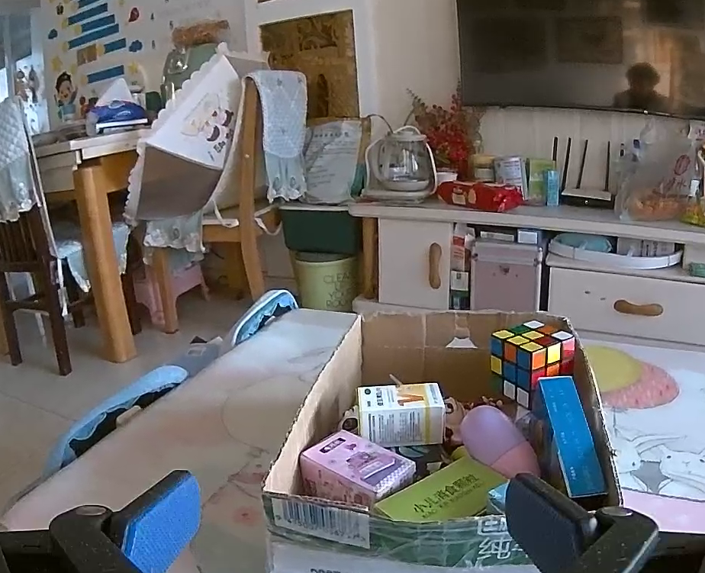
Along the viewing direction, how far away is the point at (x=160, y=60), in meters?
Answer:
Somewhere near 2.11m.
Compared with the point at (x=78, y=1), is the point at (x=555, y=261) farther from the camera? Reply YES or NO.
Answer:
NO
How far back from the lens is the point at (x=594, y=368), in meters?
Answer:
The camera is 0.59m from the point at (x=594, y=368).
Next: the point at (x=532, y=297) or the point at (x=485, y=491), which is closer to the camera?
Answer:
The closer one is the point at (x=485, y=491).
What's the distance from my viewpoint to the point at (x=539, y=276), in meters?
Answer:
Maybe 1.48m.
